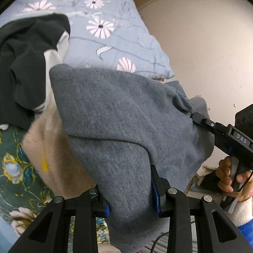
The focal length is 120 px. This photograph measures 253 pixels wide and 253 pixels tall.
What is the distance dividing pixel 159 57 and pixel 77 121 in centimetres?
68.2

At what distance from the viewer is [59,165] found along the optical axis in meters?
0.159

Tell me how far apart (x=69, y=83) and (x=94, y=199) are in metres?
0.090

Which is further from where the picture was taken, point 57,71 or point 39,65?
point 39,65

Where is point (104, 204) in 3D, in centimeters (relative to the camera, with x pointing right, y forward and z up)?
(-1.5, 6.8, -5.3)

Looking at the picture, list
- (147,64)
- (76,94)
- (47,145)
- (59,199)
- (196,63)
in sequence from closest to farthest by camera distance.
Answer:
1. (59,199)
2. (76,94)
3. (47,145)
4. (147,64)
5. (196,63)

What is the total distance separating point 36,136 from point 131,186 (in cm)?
17.9

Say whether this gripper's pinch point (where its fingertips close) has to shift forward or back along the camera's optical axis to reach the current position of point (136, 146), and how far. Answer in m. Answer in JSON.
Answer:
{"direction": "back", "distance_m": 0.039}

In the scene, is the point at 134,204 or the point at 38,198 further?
the point at 38,198

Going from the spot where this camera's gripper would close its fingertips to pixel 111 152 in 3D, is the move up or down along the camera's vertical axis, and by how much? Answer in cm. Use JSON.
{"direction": "up", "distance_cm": 2.4}

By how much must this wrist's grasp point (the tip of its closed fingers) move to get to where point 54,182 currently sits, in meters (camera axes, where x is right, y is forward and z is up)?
(-0.125, 0.032, -0.049)

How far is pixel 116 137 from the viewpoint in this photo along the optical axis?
0.274ft

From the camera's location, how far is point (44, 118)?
0.171 metres

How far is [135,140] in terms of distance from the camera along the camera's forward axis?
88mm

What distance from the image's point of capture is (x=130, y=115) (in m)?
0.091

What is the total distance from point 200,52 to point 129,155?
157.7 cm

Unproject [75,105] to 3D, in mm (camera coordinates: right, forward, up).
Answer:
(-39, 84, 17)

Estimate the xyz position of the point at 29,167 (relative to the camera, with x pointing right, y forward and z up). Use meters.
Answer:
(-0.259, 0.225, -0.104)

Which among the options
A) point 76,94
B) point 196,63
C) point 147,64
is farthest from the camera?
point 196,63

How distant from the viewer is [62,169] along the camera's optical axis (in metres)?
0.160

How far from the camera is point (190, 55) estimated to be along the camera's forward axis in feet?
3.701

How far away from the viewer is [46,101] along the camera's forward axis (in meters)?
0.252

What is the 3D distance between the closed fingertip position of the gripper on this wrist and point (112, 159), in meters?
0.052

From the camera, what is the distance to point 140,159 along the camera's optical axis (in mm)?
87

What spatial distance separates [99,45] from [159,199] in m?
0.495

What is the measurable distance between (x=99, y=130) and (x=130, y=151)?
0.027 metres

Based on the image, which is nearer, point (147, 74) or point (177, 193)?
point (177, 193)
